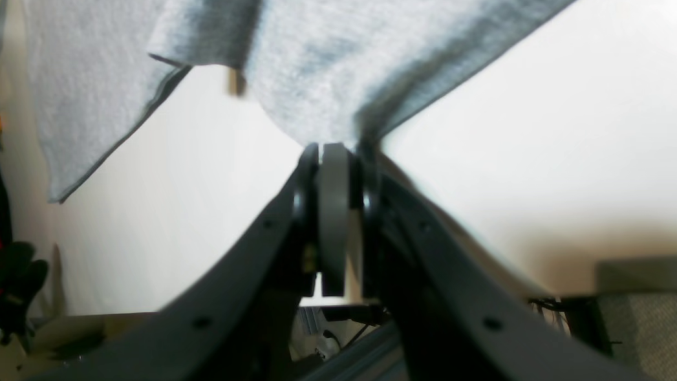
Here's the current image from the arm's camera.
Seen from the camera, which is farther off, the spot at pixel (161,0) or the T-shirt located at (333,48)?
the spot at pixel (161,0)

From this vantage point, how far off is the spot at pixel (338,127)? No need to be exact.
125 mm

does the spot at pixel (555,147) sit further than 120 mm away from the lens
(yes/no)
no

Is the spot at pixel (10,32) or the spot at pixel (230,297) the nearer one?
the spot at pixel (230,297)

